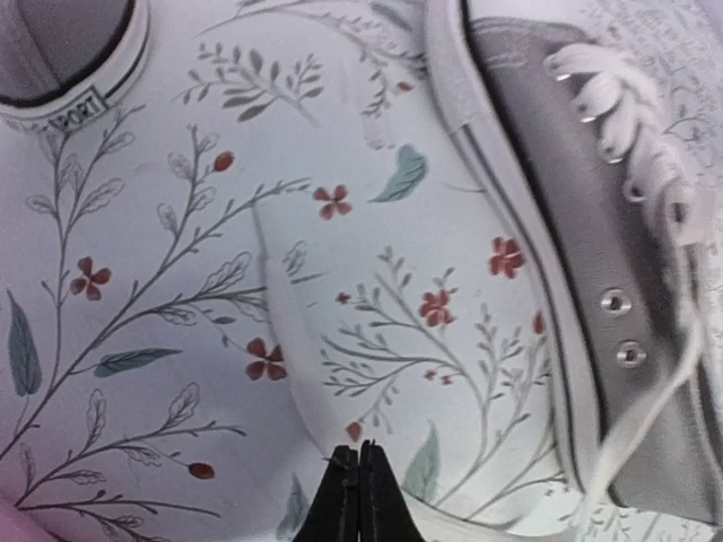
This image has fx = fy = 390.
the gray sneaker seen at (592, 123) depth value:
10.2 centimetres
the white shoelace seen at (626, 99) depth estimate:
9.5 centimetres
